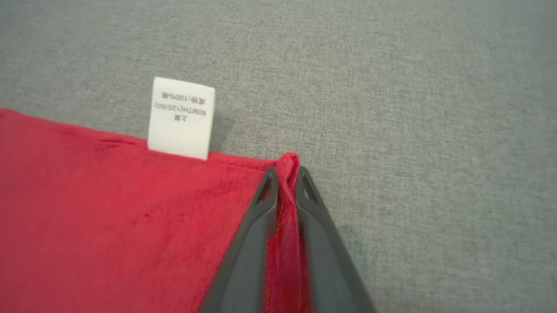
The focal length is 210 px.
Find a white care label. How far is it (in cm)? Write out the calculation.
Position in the image: (182, 102)
Opposite edges: (175, 153), (186, 82)
Span in pixels = sqrt((186 - 175)**2 + (153 - 82)**2) = 72 px
Physical span ~ 3.2 cm
Depth = focal length * physical span / span in pixels = 210 * 3.2 / 72 = 9.3 cm
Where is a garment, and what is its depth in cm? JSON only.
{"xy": [122, 213], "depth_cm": 9.1}
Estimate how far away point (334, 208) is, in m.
0.096
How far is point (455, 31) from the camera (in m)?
0.143
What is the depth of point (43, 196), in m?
0.093
